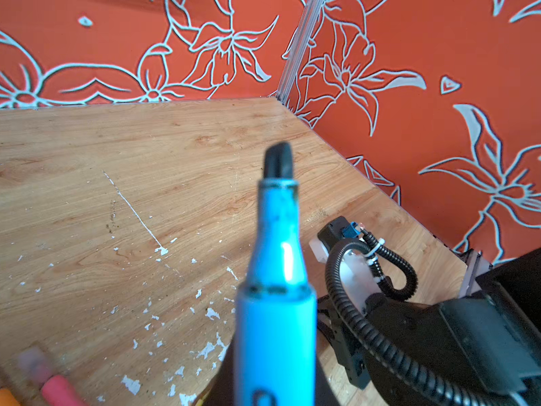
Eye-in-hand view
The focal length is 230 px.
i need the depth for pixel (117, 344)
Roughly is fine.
10 inches

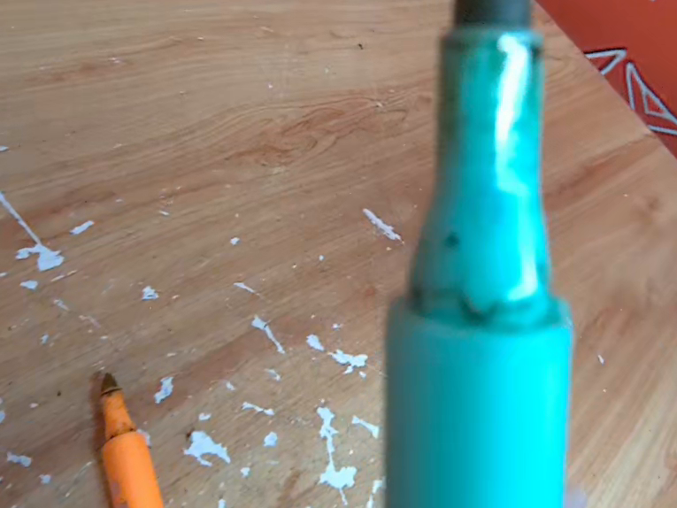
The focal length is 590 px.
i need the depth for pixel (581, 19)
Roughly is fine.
27 inches

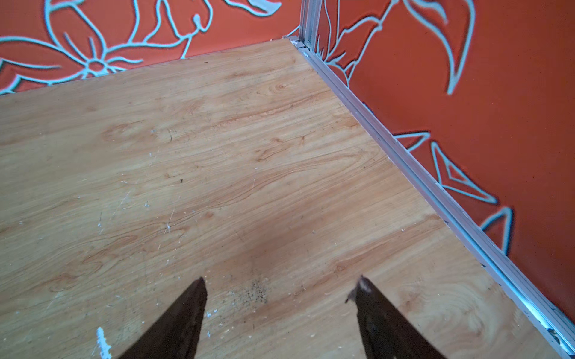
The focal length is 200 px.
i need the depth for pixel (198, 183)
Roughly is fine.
10 inches

